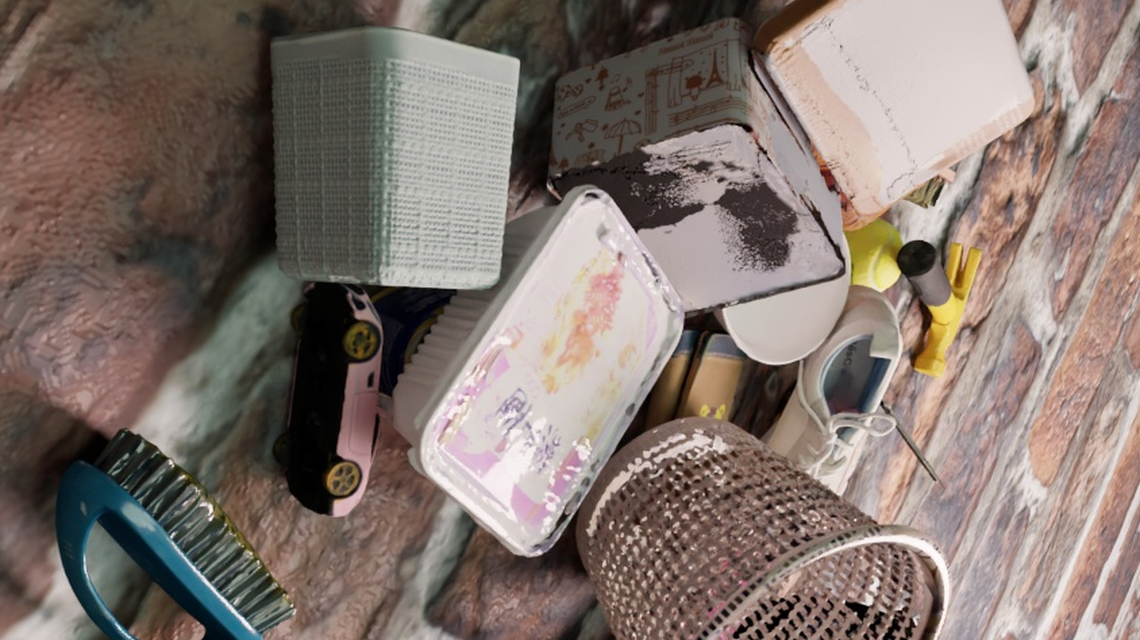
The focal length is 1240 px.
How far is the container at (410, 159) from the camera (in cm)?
58.8
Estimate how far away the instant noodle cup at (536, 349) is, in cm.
66.4
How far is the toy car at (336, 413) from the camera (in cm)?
63.4
